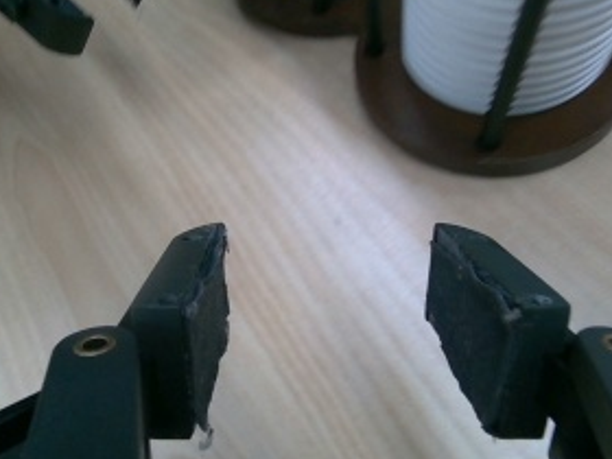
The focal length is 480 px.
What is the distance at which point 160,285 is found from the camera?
7.5 centimetres

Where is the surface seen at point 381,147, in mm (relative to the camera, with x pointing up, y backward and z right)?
(33, -194, 30)

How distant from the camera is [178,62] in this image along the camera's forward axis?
0.778ft

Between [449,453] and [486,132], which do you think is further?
[486,132]

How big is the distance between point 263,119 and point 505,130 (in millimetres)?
99

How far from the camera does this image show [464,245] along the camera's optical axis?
0.297 feet

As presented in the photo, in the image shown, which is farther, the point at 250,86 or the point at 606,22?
the point at 250,86

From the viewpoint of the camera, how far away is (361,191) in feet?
0.61

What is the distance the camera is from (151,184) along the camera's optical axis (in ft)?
0.68

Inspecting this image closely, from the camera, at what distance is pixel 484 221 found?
0.568 feet

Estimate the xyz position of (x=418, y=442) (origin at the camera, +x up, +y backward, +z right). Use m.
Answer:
(-0.065, -0.145, 0.034)

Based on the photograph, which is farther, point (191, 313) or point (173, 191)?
point (173, 191)

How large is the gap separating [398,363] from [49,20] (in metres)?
0.17

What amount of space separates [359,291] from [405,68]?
94 mm

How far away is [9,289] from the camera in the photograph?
0.643 feet

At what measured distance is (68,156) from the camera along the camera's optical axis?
22.3 centimetres

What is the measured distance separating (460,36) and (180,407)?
0.14m

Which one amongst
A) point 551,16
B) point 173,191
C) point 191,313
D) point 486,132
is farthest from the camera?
point 173,191

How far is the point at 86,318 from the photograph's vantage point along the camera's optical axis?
0.18 m

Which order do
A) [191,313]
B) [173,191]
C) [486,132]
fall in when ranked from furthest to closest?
[173,191] → [486,132] → [191,313]

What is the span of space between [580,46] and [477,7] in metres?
0.04

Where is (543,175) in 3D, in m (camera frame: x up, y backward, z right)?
(0.020, -0.177, 0.087)

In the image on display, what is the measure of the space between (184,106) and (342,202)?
0.09 meters
